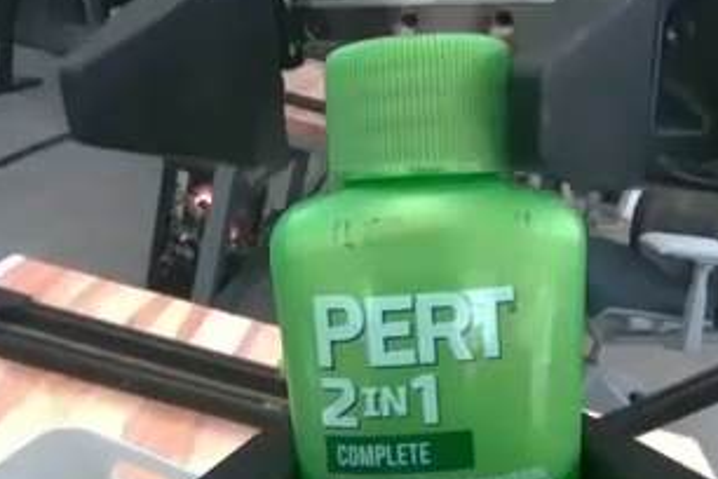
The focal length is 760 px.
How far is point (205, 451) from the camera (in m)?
0.598
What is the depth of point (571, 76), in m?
0.086
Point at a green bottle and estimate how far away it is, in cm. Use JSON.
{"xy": [428, 259], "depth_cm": 8.0}
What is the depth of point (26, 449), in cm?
43.7
